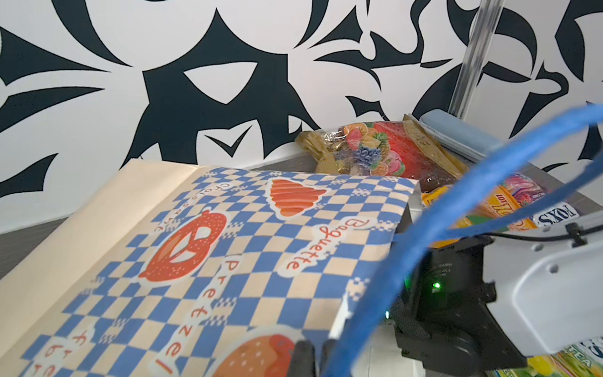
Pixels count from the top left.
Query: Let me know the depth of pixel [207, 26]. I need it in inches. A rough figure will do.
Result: 19
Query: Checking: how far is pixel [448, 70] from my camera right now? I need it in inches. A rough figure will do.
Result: 31
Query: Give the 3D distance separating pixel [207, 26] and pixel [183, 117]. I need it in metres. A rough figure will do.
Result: 0.14
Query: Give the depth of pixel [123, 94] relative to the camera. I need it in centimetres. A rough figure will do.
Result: 48
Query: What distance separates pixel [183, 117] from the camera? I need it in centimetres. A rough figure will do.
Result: 54
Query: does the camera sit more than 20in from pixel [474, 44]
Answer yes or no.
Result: Yes
